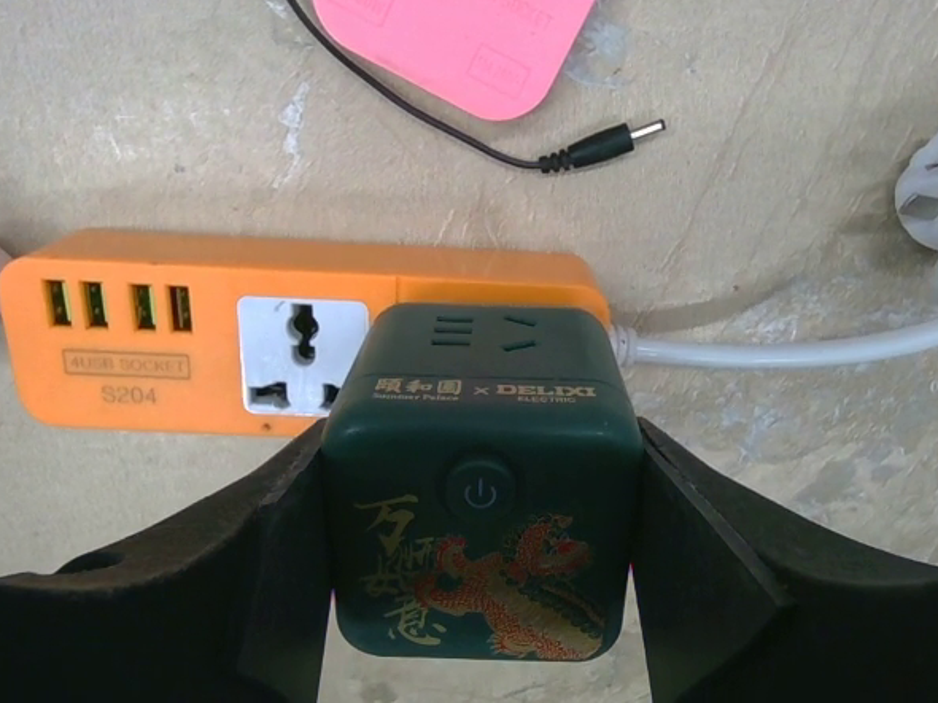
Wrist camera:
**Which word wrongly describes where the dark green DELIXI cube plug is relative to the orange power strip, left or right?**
Left.

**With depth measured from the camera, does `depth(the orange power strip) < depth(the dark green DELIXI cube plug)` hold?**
No.

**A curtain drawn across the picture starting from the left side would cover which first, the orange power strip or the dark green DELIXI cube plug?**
The orange power strip.

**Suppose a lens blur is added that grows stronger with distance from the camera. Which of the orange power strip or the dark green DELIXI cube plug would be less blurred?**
The dark green DELIXI cube plug.

